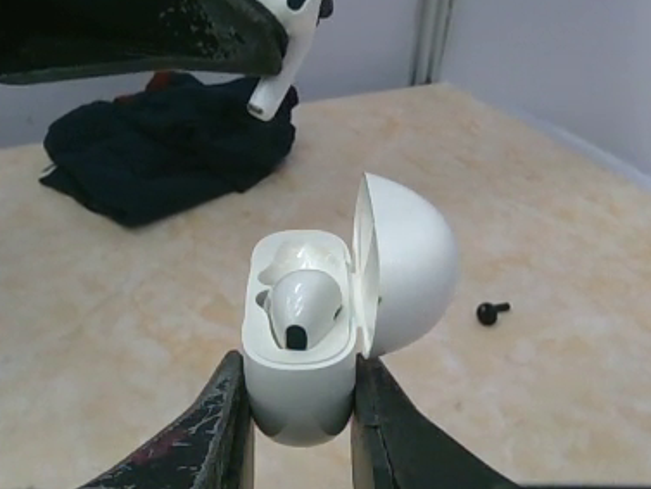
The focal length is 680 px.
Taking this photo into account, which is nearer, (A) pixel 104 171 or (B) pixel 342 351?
(B) pixel 342 351

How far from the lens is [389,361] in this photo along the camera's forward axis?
1.462ft

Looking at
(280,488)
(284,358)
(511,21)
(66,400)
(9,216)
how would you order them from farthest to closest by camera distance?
(511,21)
(9,216)
(66,400)
(280,488)
(284,358)

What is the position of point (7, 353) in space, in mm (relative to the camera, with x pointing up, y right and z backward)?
(-70, -203, -430)

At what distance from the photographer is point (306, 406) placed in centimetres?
11.5

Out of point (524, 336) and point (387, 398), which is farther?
point (524, 336)

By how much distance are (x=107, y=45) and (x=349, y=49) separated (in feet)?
2.509

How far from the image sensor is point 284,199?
618 millimetres

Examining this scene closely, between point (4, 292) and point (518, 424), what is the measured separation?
362mm

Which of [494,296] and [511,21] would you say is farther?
[511,21]

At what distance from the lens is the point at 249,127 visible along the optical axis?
2.035 feet

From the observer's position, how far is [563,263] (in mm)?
559

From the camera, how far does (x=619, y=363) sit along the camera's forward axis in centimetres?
45.8

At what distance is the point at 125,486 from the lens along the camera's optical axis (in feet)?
0.257

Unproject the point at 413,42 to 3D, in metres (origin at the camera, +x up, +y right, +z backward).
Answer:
(0.275, 0.121, -0.936)

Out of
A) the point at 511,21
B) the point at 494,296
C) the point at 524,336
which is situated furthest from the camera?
the point at 511,21

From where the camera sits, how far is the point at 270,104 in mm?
151

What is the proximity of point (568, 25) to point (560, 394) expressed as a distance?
1.581 ft

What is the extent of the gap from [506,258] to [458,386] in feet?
0.546

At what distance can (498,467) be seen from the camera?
37.7 cm

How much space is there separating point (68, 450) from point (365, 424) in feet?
1.020

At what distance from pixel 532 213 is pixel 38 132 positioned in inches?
20.83

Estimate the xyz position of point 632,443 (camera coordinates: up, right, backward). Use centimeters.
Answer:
(-12.0, 18.5, -39.8)
